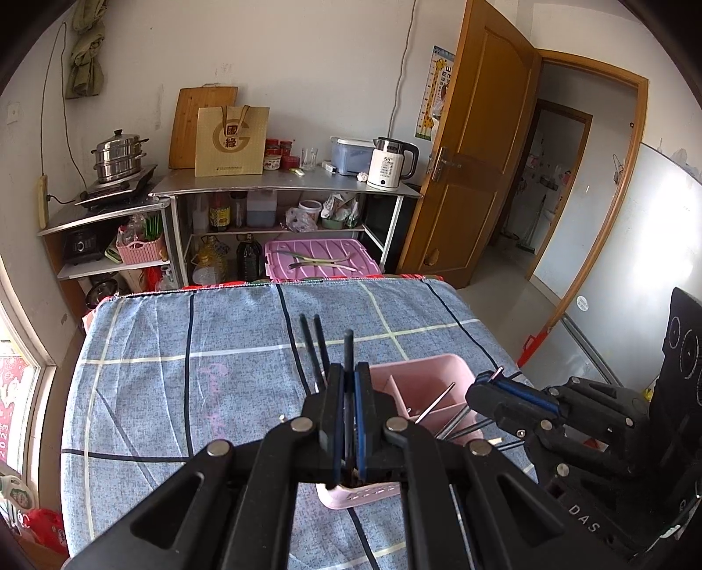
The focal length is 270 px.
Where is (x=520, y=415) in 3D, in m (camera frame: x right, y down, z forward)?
(0.088, 0.058, 0.108)

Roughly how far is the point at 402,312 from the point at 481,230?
150.6 cm

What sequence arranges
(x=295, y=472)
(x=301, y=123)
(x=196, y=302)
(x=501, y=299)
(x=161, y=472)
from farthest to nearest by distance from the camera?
1. (x=501, y=299)
2. (x=301, y=123)
3. (x=196, y=302)
4. (x=161, y=472)
5. (x=295, y=472)

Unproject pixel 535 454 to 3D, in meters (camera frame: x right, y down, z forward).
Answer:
(0.087, 0.071, 0.087)

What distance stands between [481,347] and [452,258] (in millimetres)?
1361

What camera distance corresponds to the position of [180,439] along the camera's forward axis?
0.249m

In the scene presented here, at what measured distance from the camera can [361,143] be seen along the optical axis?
1175 millimetres

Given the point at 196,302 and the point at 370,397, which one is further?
the point at 196,302

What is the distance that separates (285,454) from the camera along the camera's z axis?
6.8cm

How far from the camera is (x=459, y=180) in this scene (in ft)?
4.177

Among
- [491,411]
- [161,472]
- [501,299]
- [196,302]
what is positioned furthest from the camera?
[501,299]

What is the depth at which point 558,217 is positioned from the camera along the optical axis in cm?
202.9

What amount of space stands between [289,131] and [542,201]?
3647 millimetres

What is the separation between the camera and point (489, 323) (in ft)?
5.725

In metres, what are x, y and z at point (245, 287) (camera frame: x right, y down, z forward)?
(-0.187, -0.025, 0.475)

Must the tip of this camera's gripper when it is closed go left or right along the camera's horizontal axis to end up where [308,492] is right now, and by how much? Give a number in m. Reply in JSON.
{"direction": "left", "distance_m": 0.043}

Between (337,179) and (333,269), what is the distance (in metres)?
0.432

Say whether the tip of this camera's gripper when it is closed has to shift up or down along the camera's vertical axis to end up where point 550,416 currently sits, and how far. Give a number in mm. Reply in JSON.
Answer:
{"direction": "down", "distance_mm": 24}

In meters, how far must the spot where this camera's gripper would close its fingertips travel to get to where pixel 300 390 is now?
0.235

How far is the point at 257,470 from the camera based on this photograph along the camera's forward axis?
0.060 metres

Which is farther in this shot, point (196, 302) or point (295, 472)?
point (196, 302)

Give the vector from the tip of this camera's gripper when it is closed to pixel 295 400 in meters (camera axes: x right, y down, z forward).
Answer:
(-0.066, 0.093, 0.198)

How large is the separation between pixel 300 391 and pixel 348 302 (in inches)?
8.10

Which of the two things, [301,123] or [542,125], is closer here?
[301,123]

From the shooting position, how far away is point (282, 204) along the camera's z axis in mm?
1439

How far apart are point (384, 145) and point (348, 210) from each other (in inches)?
19.85

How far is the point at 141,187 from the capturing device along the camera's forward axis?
0.827 meters
